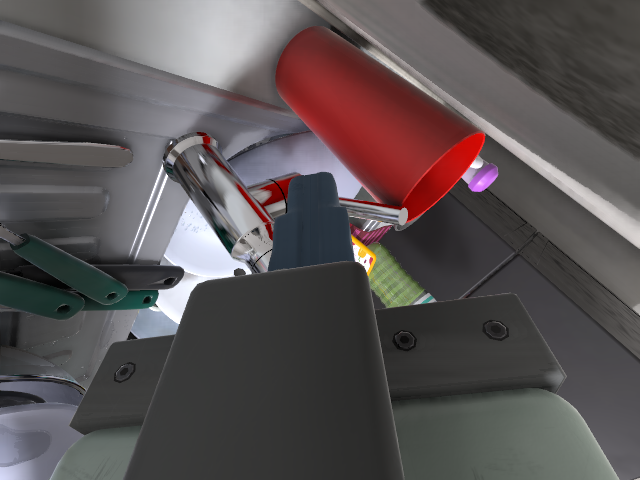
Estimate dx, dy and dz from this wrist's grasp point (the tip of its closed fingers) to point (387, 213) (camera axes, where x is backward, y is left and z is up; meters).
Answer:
(-0.020, -0.038, -0.005)

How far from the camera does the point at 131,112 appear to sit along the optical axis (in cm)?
18.6

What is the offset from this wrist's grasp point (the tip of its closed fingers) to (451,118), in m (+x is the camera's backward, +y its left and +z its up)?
(-0.015, -0.070, 0.044)

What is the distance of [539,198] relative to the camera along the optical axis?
114.2cm

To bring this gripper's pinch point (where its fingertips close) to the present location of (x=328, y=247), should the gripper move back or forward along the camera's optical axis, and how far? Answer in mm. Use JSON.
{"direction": "back", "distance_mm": 50}

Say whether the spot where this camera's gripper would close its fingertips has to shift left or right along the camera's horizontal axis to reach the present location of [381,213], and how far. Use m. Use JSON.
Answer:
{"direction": "right", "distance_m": 0.035}

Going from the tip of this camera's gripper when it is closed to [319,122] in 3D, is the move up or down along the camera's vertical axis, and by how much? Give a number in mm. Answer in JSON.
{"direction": "up", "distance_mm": 54}

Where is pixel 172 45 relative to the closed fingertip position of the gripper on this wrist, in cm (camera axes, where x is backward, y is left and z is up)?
(-1.7, 7.6, 8.3)

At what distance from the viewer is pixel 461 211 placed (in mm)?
699

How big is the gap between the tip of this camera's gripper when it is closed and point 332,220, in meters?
0.042

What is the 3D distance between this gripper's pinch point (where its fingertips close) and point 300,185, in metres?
0.018

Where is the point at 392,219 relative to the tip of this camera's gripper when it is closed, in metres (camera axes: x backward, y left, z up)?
(-0.018, -0.040, -0.008)

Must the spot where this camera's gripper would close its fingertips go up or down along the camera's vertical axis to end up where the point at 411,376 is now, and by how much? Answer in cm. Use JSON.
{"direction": "down", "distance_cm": 4.4}

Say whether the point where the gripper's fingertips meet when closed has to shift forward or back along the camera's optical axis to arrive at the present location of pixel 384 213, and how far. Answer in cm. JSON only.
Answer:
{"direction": "forward", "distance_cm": 2.1}

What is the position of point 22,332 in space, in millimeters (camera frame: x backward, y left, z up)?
(-259, 231, -72)

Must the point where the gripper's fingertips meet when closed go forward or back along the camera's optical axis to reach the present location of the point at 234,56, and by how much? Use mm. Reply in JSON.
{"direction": "forward", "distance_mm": 43}

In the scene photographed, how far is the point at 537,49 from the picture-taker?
1.297 feet

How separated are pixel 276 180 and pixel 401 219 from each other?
0.092 meters
